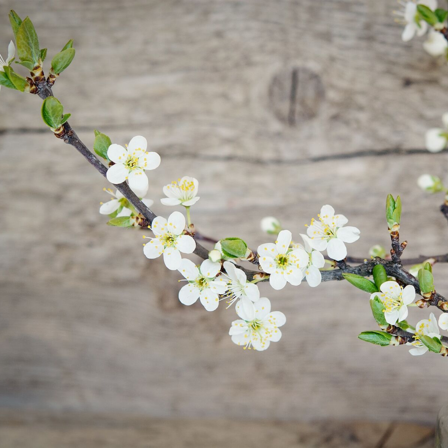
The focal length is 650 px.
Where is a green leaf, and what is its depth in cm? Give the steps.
Pixel: (27, 42)
Endpoints: (25, 17), (30, 68)
Apparent size = √((30 − 25)² + (68 − 17)²) = 51 px
Actual size ≈ 1.9 cm
Depth = focal length × actual size ÷ apparent size = 650 × 1.9 ÷ 51 = 24.2 cm
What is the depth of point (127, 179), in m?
0.262
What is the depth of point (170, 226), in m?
0.261
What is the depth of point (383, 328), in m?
0.269
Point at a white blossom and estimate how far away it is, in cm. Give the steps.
Pixel: (169, 240)
Endpoints: (167, 267), (174, 212)
Apparent size = √((174 − 167)² + (267 − 212)²) = 55 px
Actual size ≈ 2.2 cm
Depth = focal length × actual size ÷ apparent size = 650 × 2.2 ÷ 55 = 26.0 cm
